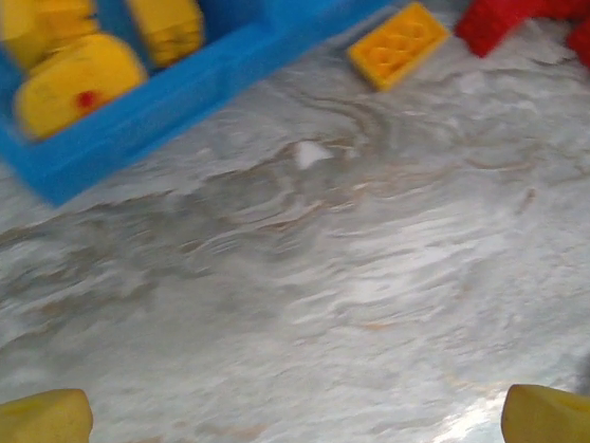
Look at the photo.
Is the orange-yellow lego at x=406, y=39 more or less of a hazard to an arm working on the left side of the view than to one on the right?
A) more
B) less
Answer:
B
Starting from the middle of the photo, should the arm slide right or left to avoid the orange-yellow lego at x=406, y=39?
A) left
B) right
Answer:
A
